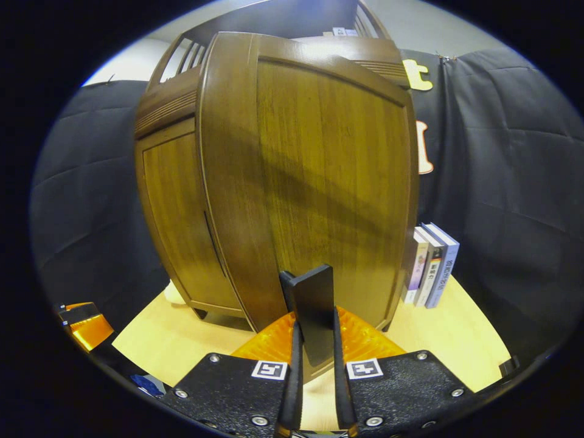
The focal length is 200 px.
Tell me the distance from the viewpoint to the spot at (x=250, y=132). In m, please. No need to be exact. 0.10
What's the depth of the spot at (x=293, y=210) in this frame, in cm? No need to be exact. 13
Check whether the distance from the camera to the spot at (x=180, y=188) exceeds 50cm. No.
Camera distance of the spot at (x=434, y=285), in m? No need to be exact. 0.37
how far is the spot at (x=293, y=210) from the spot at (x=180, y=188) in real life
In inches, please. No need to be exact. 11
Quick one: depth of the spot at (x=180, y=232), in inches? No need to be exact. 14
